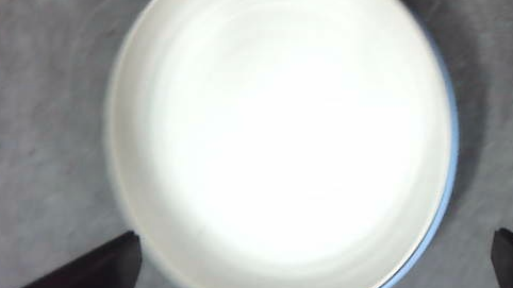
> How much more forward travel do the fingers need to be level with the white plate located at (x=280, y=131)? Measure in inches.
6.6
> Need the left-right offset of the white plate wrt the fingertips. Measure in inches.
left 0.9
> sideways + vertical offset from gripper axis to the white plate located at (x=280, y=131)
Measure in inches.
left 0.9 / down 1.3
